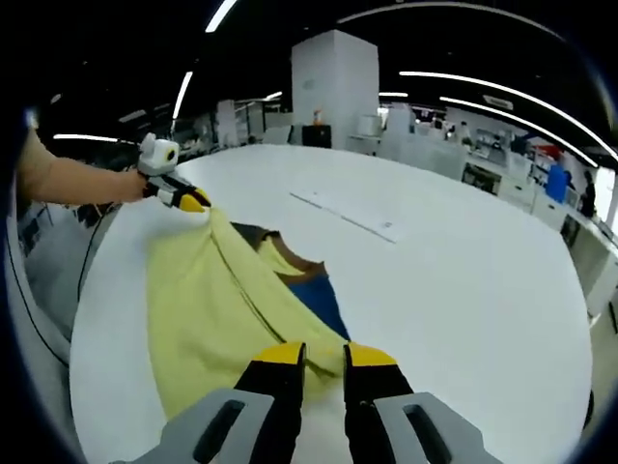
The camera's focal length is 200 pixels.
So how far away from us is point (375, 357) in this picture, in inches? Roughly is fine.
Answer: Its depth is about 3 in.
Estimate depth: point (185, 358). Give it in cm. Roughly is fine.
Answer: The depth is 14 cm.
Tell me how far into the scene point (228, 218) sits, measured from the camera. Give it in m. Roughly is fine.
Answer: Roughly 0.38 m from the viewpoint.
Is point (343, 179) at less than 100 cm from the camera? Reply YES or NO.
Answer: YES
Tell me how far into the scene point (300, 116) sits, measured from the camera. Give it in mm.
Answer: About 2787 mm.
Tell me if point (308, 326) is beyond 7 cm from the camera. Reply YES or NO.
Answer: YES
